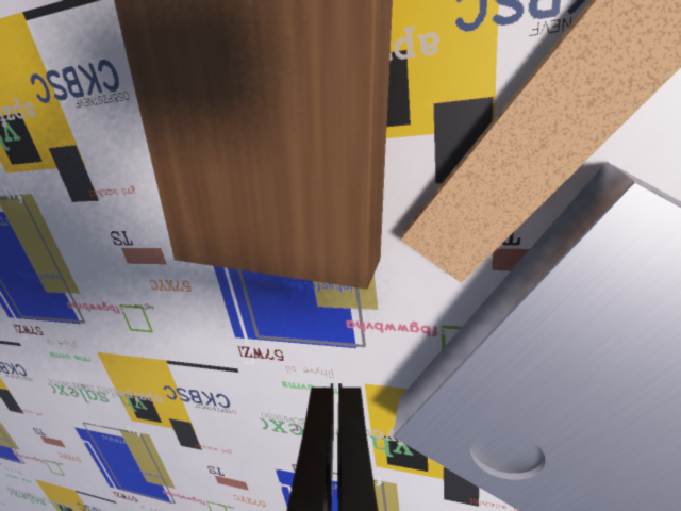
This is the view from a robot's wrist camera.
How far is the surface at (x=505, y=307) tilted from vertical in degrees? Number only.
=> 1
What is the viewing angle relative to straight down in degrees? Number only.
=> 31
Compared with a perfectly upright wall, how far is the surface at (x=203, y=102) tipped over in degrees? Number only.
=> 90
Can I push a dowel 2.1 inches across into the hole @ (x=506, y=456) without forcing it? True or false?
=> false
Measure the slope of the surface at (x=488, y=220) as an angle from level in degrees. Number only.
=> 0
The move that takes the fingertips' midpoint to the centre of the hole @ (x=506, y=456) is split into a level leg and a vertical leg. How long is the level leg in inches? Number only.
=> 3.5
